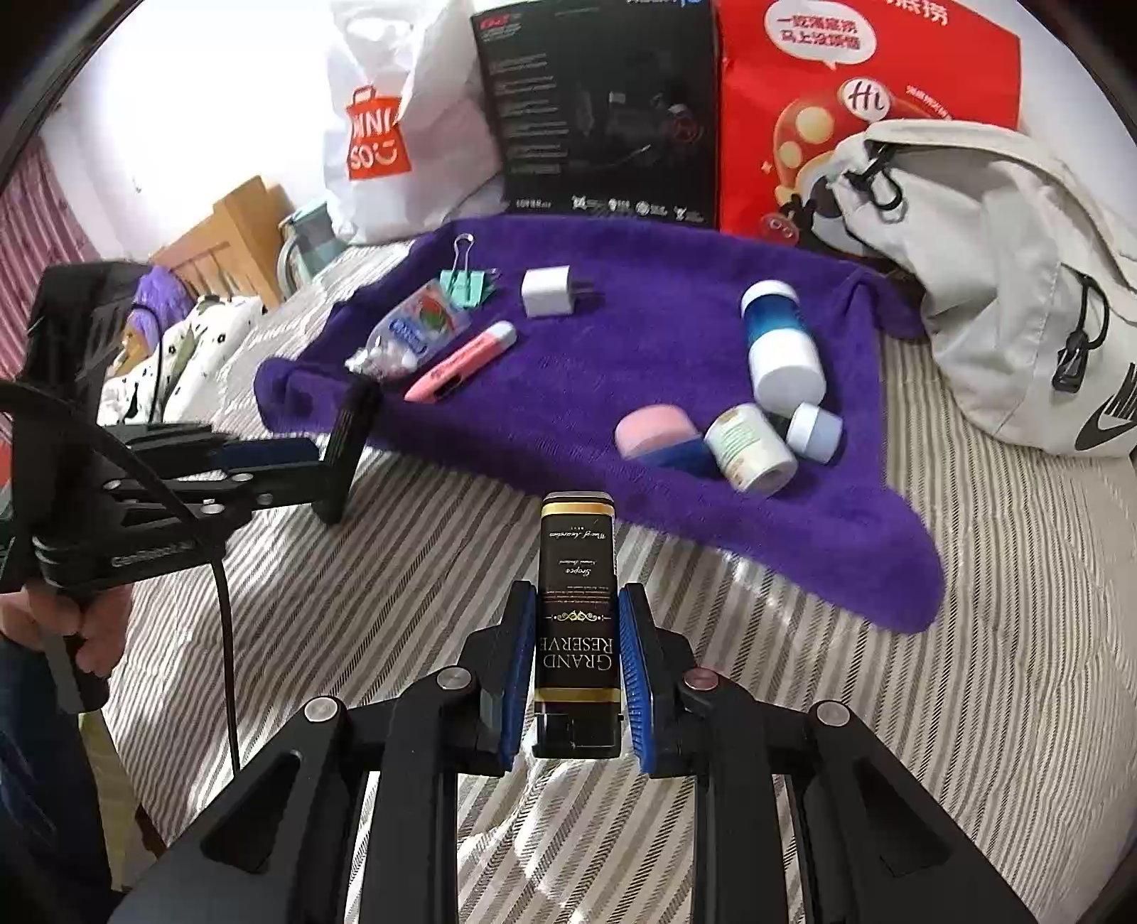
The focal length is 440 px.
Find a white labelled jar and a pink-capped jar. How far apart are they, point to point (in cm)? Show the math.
White labelled jar: at (749, 447), depth ≈ 16.1 cm
Pink-capped jar: at (656, 433), depth ≈ 18.0 cm
Gap in the image plane ≈ 3.4 cm
Depth gap = 18.0 - 16.1 = 1.9 cm
Straight-line distance = sqrt(gap in the image plane^2 + depth gap^2) = sqrt(3.4^2 + 1.9^2) = 3.9 cm
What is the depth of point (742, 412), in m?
0.168
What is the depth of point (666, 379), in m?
0.223
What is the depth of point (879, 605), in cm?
13.7
